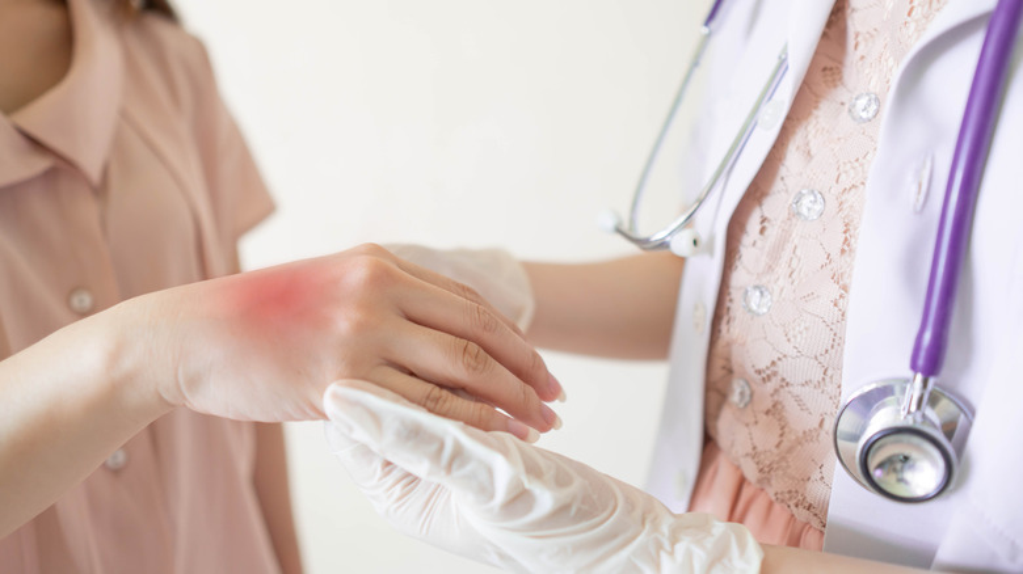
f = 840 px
> Which one is less deep in the scene, the spot at pixel <691, 476> or the spot at pixel <138, 366>?
The spot at pixel <138, 366>.
> Please estimate how far the spot at pixel <825, 96> lies from the chrome stethoscope chest piece at <901, 440>.
0.156 meters.
> What depth does the camera see the chrome stethoscope chest piece at?
0.289 meters.
> What's the distance between the spot at pixel <691, 476> and the spot at pixel <138, 366>?
0.262 meters.
